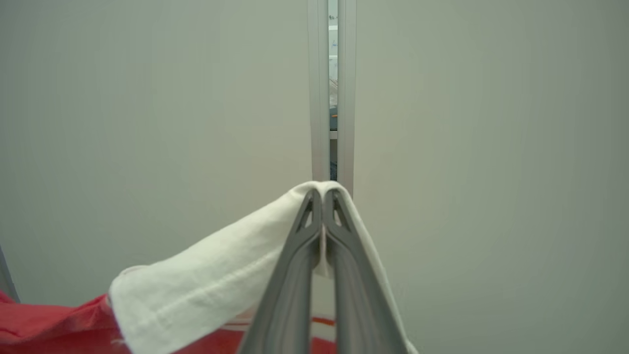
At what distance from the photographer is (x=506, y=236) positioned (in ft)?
1.531

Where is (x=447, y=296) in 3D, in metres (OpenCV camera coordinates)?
(0.280, 0.253, 0.505)

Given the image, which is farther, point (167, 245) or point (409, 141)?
point (167, 245)

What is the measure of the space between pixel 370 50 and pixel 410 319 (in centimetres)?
54.6

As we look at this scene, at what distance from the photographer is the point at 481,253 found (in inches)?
18.89

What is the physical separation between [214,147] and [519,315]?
73.1 cm

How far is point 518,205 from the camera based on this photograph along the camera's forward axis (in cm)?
45.4

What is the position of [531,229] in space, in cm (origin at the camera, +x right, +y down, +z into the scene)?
(41.8, 10.3, 45.7)

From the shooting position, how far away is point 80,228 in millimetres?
610

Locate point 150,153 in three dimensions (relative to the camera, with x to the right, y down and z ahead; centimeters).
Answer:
(-36.9, -5.1, 53.9)

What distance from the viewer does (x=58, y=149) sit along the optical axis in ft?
1.847

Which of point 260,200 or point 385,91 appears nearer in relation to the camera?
point 385,91

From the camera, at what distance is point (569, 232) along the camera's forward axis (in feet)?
1.466

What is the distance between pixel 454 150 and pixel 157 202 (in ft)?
2.131

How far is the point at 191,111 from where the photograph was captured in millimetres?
483

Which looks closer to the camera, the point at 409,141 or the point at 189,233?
the point at 409,141

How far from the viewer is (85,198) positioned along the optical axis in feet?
1.934

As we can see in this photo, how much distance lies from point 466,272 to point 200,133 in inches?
24.26

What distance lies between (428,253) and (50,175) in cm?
93.0

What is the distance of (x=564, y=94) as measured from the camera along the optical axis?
15.89 inches

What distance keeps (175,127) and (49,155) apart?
0.380m
